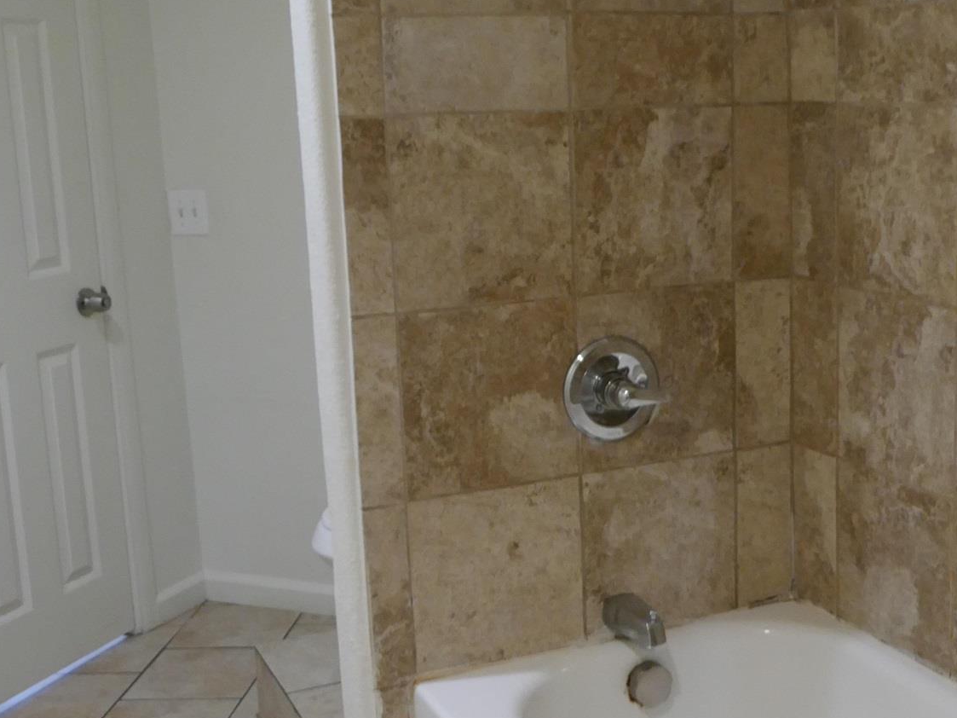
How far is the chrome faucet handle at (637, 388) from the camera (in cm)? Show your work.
Opposite edges: (598, 397), (668, 397)
Physical span: about 11.7 cm
Span in the image = 668 - 598 = 70 px
Focal length: about 1360 px
Depth = focal length * physical span / span in the image = 1360 * 11.7 / 70 = 227.3 cm
